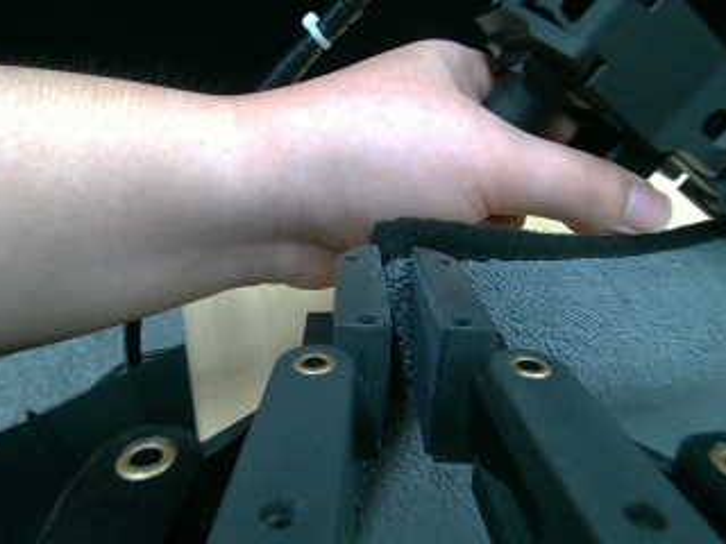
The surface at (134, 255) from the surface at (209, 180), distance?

That's roughly 33 mm.

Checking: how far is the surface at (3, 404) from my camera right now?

841 mm, roughly.

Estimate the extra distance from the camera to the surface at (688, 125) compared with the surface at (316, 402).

That's about 69 mm.

